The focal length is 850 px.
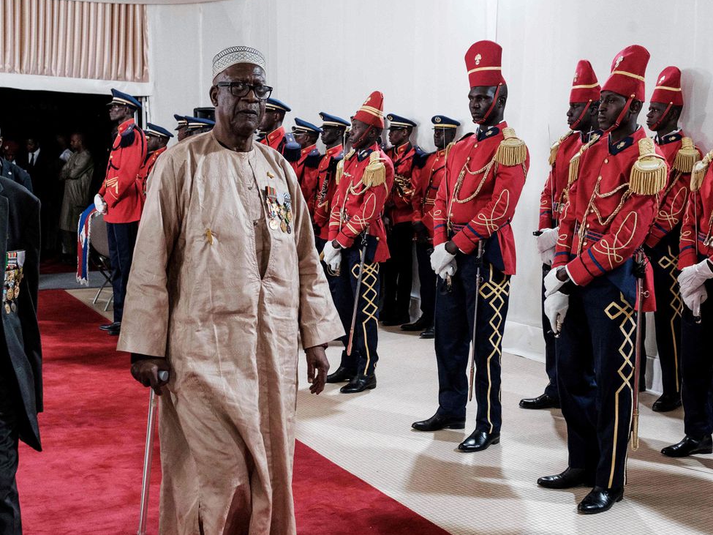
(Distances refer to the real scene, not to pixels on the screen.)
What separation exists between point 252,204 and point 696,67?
3.86 metres

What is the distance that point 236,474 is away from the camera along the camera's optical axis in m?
2.48

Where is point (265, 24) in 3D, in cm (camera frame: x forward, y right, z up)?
(1064, -113, 304)

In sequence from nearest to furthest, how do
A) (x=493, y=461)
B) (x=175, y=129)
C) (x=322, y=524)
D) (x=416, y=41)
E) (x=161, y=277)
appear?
(x=161, y=277), (x=322, y=524), (x=493, y=461), (x=416, y=41), (x=175, y=129)

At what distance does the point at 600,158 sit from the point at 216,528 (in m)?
2.23

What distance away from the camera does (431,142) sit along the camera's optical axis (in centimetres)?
797

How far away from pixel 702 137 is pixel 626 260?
230cm

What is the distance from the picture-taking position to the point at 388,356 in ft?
22.0

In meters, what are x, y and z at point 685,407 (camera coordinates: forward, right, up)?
(4.44, 1.74, -0.74)

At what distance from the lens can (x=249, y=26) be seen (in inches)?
435

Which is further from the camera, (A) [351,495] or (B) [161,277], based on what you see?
(A) [351,495]

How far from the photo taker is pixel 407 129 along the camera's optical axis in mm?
7957

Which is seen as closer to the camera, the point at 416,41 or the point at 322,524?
the point at 322,524

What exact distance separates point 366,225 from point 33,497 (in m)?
2.66

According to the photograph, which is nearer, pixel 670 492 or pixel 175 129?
pixel 670 492

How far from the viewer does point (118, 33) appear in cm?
1083

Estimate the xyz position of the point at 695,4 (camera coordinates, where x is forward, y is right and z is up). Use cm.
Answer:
(539, 215, 167)

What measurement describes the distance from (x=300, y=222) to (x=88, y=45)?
8843 millimetres

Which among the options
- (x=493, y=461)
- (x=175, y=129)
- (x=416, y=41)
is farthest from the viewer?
(x=175, y=129)

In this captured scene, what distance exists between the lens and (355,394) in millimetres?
5522

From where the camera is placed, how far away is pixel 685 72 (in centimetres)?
543

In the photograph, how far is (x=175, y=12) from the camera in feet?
36.7

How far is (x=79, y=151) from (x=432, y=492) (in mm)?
9771
